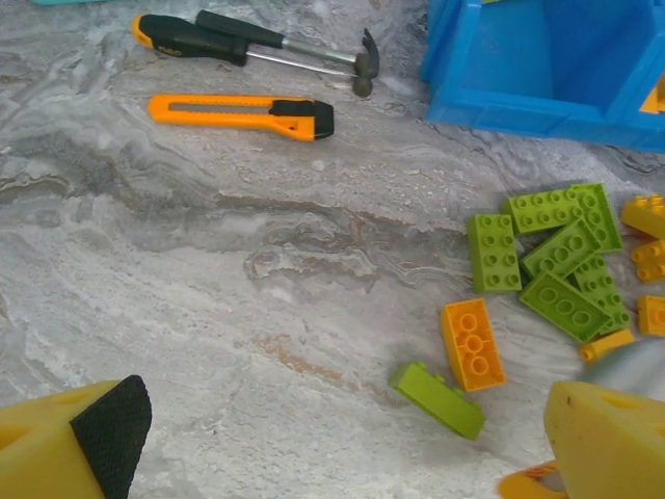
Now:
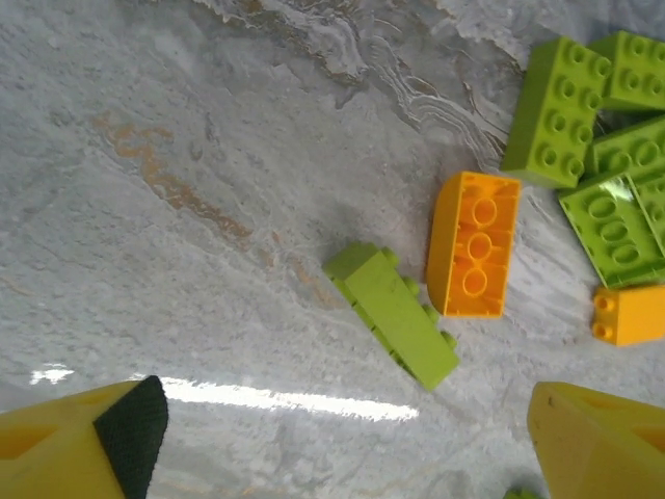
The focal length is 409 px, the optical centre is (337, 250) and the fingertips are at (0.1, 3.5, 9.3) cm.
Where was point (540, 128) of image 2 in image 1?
[483, 266]
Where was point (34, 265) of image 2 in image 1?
[239, 423]
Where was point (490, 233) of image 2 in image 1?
[477, 333]
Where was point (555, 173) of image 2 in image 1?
[503, 286]
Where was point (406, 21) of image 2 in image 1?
[389, 236]
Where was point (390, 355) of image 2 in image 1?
[448, 429]
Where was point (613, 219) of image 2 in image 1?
[558, 299]
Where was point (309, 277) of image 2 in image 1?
[382, 391]
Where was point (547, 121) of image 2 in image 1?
[485, 261]
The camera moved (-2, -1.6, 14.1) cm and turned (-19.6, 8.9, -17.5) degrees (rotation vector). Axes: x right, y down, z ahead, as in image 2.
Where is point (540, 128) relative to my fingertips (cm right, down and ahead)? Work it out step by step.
In image 1: (483, 266)
Lens distortion: small
Corrected for the turn = (483, 266) rotated by (19.6, -8.9, 17.5) degrees = (428, 161)
Shift in x = 428 - 540 = -112 px
Pixels from centre = 428 - 337 = 91 px
Depth = (focal length × move right - pixels from centre × move ahead) / shift = (409 × (-2) - 91 × 14.1) / (-112) = (-818 - 1283.1) / (-112) = -2101.1 / (-112) = 18.8 cm
Right of the camera = (x - centre x) × depth / focal length = (540 - 337) × 18.8 / 409 = 9.3 cm
Down from the camera = (y - centre y) × depth / focal length = (128 - 250) × 18.8 / 409 = -5.6 cm
Offset = (right, down, depth) - fingertips = (9.3, -5.6, 18.8) - (0.1, 3.5, 9.3) = (9.2, -9.1, 9.5) cm
If I closed now, would that point be between the fingertips? no
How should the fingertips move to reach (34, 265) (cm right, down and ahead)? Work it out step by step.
In image 1: (239, 423)
Lens distortion: small
Corrected for the turn = (239, 423) rotated by (19.6, -8.9, 17.5) degrees = (151, 235)
Shift in x = 151 - 34 = 117 px
Pixels from centre = 151 - 337 = -186 px
Depth = (focal length × move right - pixels from centre × move ahead) / shift = (409 × (-2) - (-186) × 14.1) / 117 = (-818 - (-2622.6)) / 117 = 1804.6 / 117 = 15.4 cm
Right of the camera ≈ -11.6 cm
Down from the camera ≈ 0.6 cm
Offset = (right, down, depth) - fingertips = (-11.6, 0.6, 15.4) - (0.1, 3.5, 9.3) = (-11.7, -2.9, 6.1) cm
If I closed now, would that point be between the fingertips? no
